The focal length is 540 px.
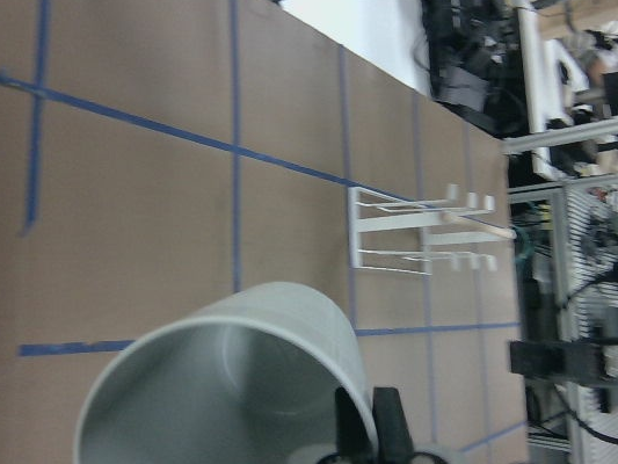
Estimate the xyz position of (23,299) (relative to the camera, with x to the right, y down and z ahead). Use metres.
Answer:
(-0.252, 0.060, 0.483)

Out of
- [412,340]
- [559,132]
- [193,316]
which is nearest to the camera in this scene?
[193,316]

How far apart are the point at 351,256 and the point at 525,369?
44.8cm

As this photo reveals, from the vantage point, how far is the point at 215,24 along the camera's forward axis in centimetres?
68.6

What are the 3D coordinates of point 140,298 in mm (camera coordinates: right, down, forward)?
(-176, 70, 569)

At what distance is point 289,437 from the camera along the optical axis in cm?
20.9

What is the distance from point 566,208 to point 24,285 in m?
1.91

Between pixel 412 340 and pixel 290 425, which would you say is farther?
pixel 412 340

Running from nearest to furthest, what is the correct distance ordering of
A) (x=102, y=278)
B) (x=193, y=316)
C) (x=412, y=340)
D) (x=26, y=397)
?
1. (x=193, y=316)
2. (x=26, y=397)
3. (x=102, y=278)
4. (x=412, y=340)

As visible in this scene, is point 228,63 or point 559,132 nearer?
point 228,63

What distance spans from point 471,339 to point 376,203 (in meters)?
0.43

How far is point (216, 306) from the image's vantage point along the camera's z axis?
0.16 m

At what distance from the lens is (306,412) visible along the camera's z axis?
21.9 cm

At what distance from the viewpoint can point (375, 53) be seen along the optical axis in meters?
1.16

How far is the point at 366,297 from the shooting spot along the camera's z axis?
879 millimetres

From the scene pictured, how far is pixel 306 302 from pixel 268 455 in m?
0.06

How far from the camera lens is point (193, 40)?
2.148 ft

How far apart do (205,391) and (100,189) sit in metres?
0.40

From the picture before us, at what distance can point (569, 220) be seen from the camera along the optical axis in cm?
196.2

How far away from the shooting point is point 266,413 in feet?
0.72

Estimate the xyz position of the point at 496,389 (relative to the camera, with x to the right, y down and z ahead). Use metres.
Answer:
(0.431, 0.361, 1.226)

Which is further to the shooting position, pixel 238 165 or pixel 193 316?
pixel 238 165

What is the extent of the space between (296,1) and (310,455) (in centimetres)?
98.0
